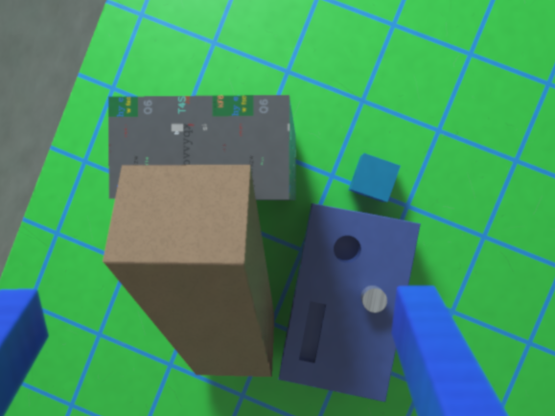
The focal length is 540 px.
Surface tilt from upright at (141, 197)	60 deg
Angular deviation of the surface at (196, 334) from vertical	30 deg
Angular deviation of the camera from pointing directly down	3 deg
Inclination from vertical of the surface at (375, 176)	90 deg
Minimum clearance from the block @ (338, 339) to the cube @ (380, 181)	1 cm
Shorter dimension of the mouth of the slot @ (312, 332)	1 cm
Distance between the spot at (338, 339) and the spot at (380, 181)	10 cm
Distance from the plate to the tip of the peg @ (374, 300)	1 cm
